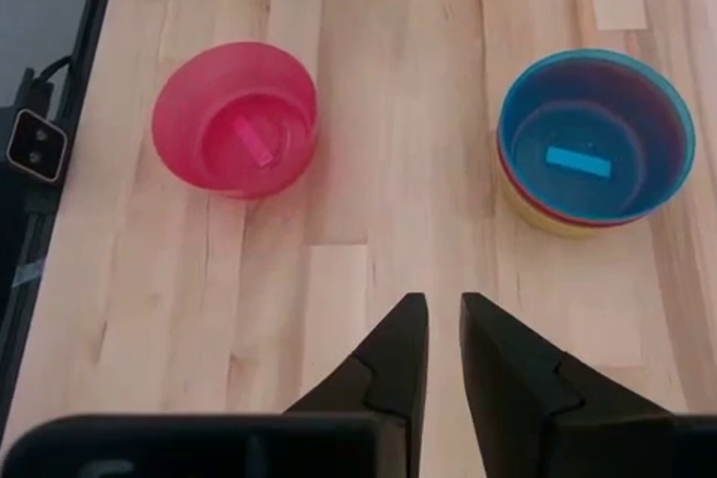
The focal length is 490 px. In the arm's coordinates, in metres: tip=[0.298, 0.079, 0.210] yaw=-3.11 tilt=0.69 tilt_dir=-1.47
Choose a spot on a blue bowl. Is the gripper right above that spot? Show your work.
Blue bowl: at (596, 138)
Where the gripper would land: (438, 364)
Gap right in the image ~ 0.116 m
Gap up in the image ~ 0.154 m
Image right, in the arm's axes = (cos(yaw), sin(yaw)) = (cos(-3.11), sin(-3.11)) = (-1.000, -0.032)
Image up, in the arm's axes = (-sin(yaw), cos(yaw)) = (0.032, -1.000)
Move = gap right * image right + gap up * image up = 0.116 * (-1.000, -0.032) + 0.154 * (0.032, -1.000) = (-0.111, -0.158) m
Goal = tip + move = (0.298, 0.079) + (-0.111, -0.158) = (0.187, -0.079) m
Length of the move = sqrt((-0.111)**2 + (-0.158)**2) = 0.193 m
Lined up (within 0.02 m)? 0.193 >= 0.02, so no
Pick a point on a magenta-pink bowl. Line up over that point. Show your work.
Magenta-pink bowl: at (235, 117)
Where the gripper would land: (438, 364)
Gap right in the image ~ -0.156 m
Gap up in the image ~ 0.187 m
Image right, in the arm's axes = (cos(yaw), sin(yaw)) = (cos(-3.11), sin(-3.11)) = (-1.000, -0.032)
Image up, in the arm's axes = (-sin(yaw), cos(yaw)) = (0.032, -1.000)
Move = gap right * image right + gap up * image up = -0.156 * (-1.000, -0.032) + 0.187 * (0.032, -1.000) = (0.162, -0.182) m
Goal = tip + move = (0.298, 0.079) + (0.162, -0.182) = (0.460, -0.103) m
Length of the move = sqrt(0.162**2 + (-0.182)**2) = 0.244 m
Already lined up (within 0.02 m)? 0.244 >= 0.02, so no
